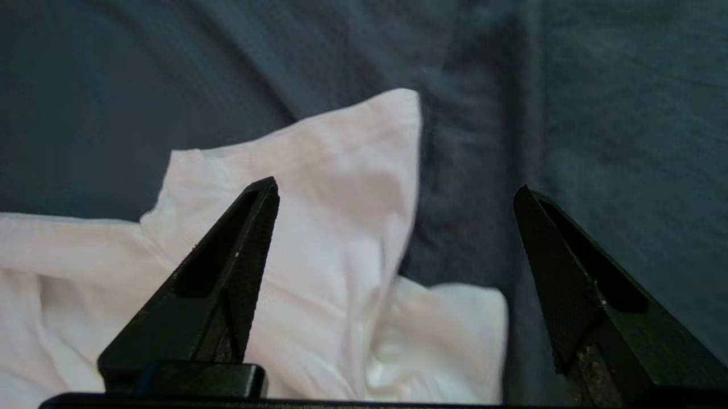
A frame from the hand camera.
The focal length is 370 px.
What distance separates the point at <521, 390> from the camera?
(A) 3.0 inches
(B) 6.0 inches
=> (B)
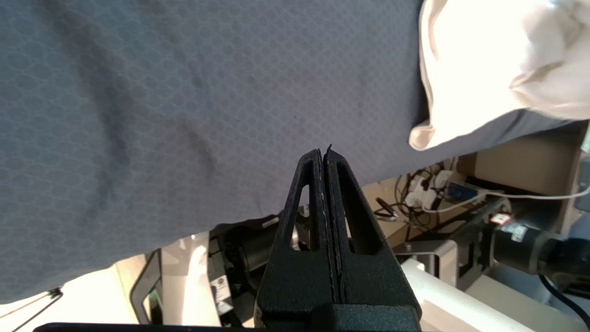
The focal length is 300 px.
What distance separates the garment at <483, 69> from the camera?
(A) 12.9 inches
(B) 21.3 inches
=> (A)
